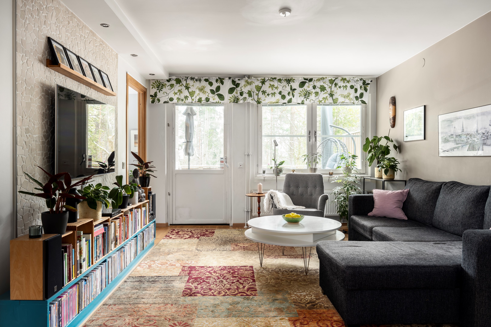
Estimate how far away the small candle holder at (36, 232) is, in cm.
207.6
